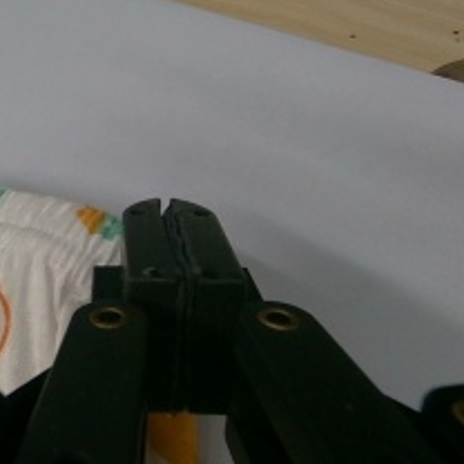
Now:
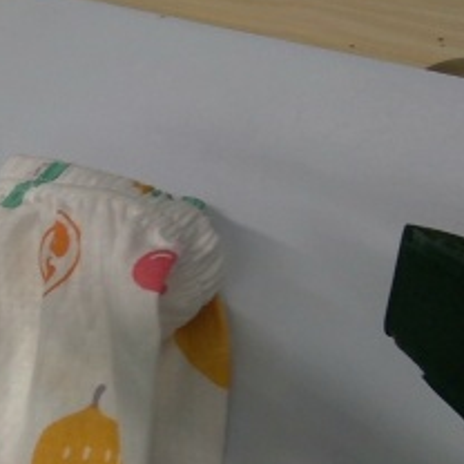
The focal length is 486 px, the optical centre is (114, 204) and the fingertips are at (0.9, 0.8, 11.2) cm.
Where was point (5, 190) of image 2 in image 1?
out of view
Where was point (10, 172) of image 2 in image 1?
out of view
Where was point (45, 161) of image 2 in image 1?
out of view
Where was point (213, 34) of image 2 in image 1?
[190, 18]
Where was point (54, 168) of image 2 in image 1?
out of view
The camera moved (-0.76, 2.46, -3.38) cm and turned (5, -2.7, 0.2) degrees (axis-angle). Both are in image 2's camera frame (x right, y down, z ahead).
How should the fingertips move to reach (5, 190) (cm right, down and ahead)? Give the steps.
In image 1: out of view, so can't triangulate
Estimated depth ≈ 17.6 cm
Right of the camera = (x - centre x) × depth / focal length = (5 - 114) × 17.6 / 486 = -3.9 cm
Down from the camera = (y - centre y) × depth / focal length = (190 - 204) × 17.6 / 486 = -0.5 cm
Offset = (right, down, depth) - fingertips = (-3.9, -0.5, 17.6) - (0.9, 0.8, 11.2) = (-4.8, -1.3, 6.4) cm
Would the fingertips close on that exact spot? no
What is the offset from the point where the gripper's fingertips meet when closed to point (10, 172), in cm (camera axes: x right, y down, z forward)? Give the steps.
In image 1: out of view, so can't triangulate
Estimated depth ≈ 18.5 cm
Right of the camera = (x - centre x) × depth / focal length = (10 - 114) × 18.5 / 486 = -4.0 cm
Down from the camera = (y - centre y) × depth / focal length = (172 - 204) × 18.5 / 486 = -1.2 cm
Offset = (right, down, depth) - fingertips = (-4.0, -1.2, 18.5) - (0.9, 0.8, 11.2) = (-4.9, -2.0, 7.3) cm
Would the fingertips close on that exact spot? no
